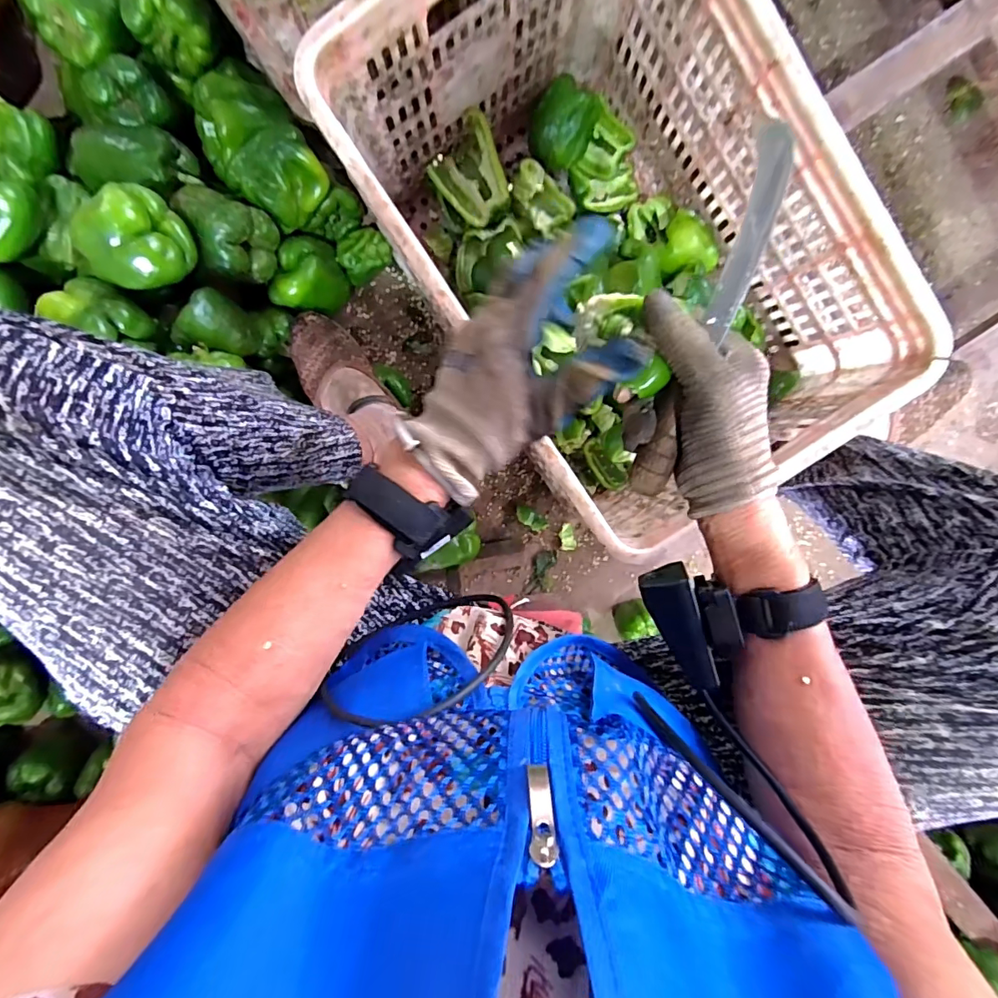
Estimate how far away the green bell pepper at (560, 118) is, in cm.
61.8
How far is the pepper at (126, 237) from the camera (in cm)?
50.3
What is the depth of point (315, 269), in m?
0.587
